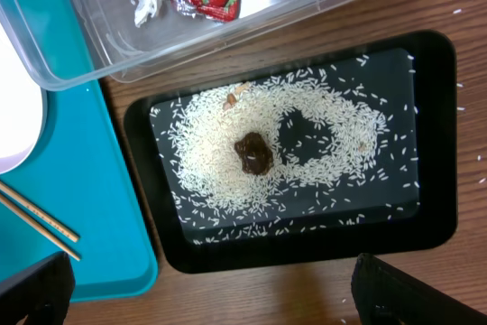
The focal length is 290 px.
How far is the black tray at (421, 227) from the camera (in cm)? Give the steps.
Real size ≈ 28.6 cm
Edge pixels: (148, 200), (454, 133)
Size in the image = √((454 − 148)² + (200 − 133)²) = 313 px
Depth = focal length × real size ÷ size in the image = 290 × 28.6 ÷ 313 = 26.5 cm
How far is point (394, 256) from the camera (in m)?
0.305
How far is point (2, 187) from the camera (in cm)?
35.1
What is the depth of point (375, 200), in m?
0.291
